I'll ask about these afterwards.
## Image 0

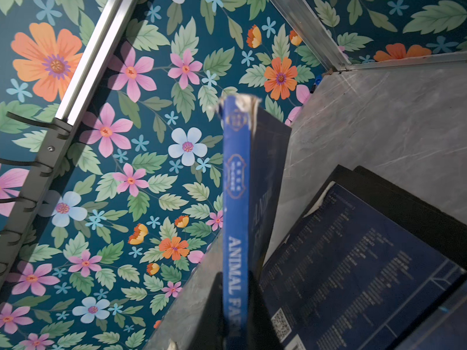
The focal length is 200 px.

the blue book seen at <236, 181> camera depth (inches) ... 2.4
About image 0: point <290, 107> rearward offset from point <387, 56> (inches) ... 5.8
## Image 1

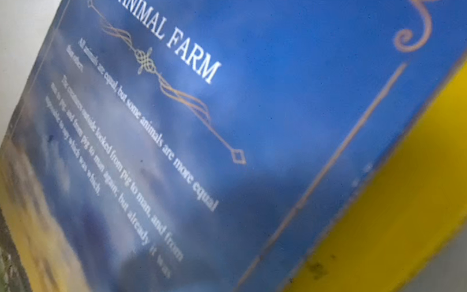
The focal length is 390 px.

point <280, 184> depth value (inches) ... 3.3
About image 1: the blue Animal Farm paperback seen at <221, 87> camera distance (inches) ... 3.8
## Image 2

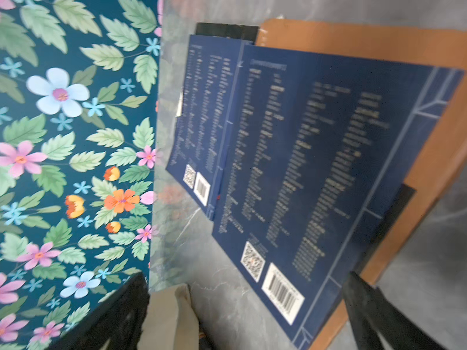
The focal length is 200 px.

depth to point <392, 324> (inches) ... 2.5
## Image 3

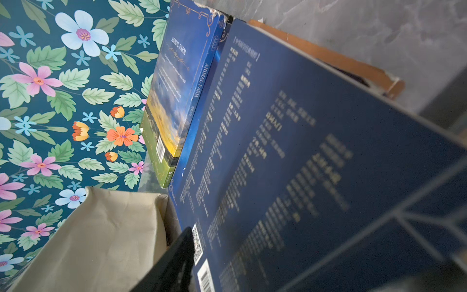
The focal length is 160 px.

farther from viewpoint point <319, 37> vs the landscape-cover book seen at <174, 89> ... landscape-cover book seen at <174, 89>
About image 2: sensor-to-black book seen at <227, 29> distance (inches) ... 8.0
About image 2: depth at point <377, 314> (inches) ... 2.7
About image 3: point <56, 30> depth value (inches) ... 13.7
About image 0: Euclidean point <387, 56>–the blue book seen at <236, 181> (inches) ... 16.3
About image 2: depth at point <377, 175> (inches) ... 4.0
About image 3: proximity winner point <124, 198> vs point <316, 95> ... point <316, 95>
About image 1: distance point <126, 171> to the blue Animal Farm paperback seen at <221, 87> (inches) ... 1.6
